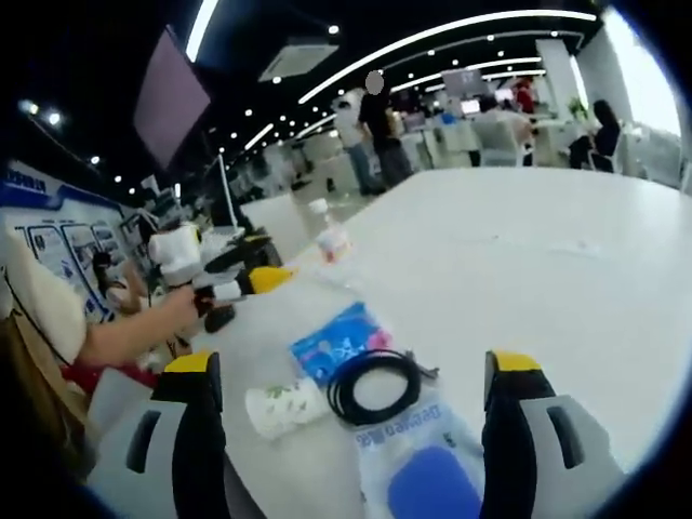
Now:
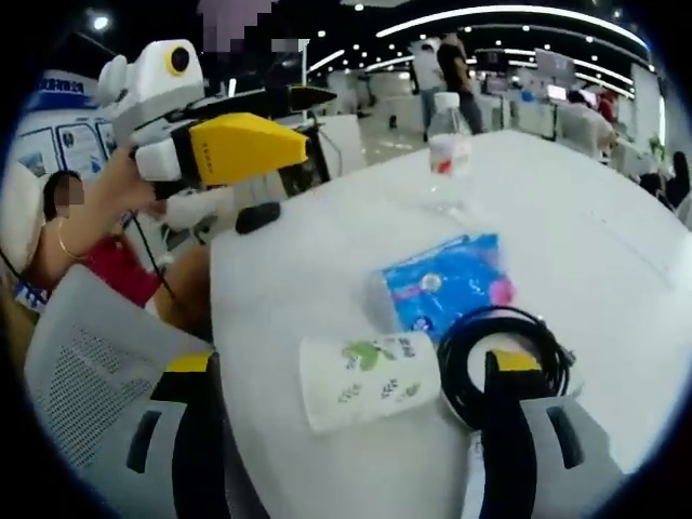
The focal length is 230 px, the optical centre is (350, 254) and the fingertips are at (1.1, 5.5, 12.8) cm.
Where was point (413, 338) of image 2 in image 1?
[301, 382]
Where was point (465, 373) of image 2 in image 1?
[349, 396]
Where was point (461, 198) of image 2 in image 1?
[355, 271]
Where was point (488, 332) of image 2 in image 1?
[363, 369]
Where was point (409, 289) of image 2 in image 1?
[310, 352]
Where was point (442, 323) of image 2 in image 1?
[333, 369]
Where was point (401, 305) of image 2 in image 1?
[306, 363]
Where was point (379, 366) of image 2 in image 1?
[282, 395]
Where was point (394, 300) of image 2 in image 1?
[300, 361]
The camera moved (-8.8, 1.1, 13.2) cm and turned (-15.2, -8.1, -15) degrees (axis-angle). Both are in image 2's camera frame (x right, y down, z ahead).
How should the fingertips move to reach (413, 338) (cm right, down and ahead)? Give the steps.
Same point in image 1: (301, 382)
Lens distortion: too large to triangulate
Depth ≈ 13.3 cm
Right of the camera ≈ 3.9 cm
Down from the camera ≈ 5.3 cm
From the fingertips = (right, down, depth) - fingertips = (3.9, 5.3, 13.3) - (1.1, 5.5, 12.8) = (2.8, -0.2, 0.5) cm
If I closed now, would that point be between the fingertips? maybe
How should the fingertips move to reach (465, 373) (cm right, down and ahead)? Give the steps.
Same point in image 1: (349, 396)
Lens distortion: too large to triangulate
Depth ≈ 14.3 cm
Right of the camera ≈ 8.8 cm
Down from the camera ≈ 9.1 cm
From the fingertips = (right, down, depth) - fingertips = (8.8, 9.1, 14.3) - (1.1, 5.5, 12.8) = (7.7, 3.6, 1.5) cm
If I closed now, would that point be between the fingertips? no
